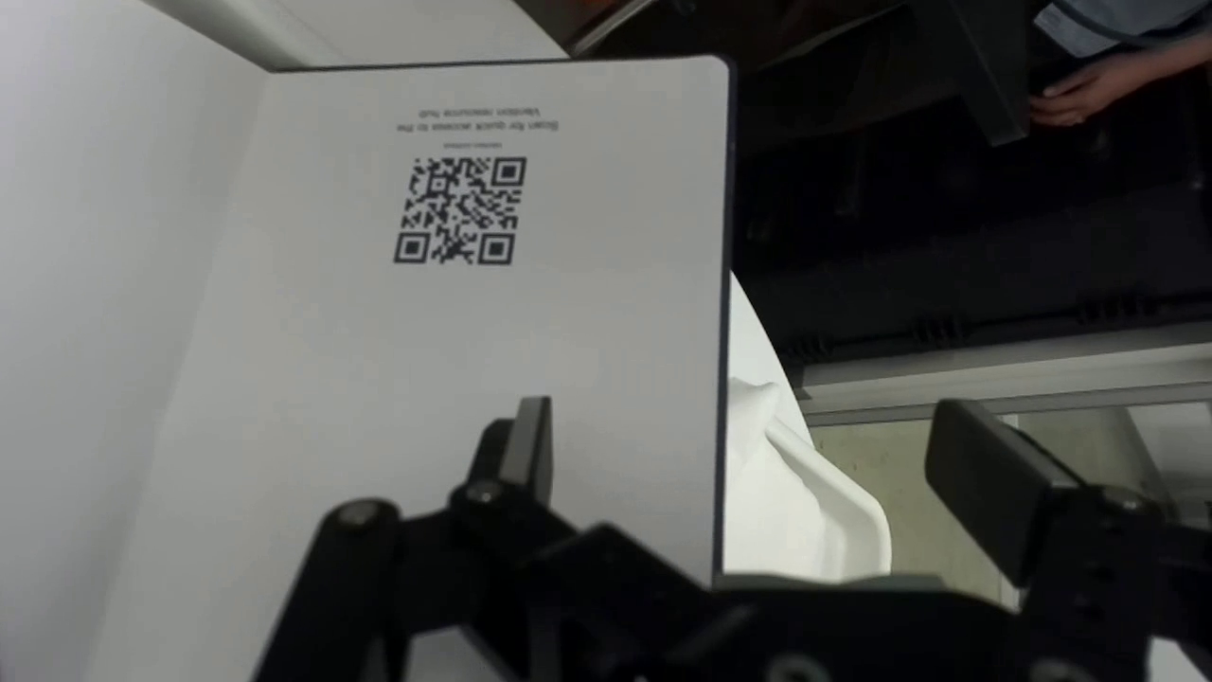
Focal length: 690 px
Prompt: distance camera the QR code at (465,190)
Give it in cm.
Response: 20.5 cm

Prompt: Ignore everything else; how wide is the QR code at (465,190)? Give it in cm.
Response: 3.4 cm

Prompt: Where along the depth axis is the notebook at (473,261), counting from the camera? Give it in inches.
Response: 7.8 in

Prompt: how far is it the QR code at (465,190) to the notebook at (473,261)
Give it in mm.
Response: 23 mm

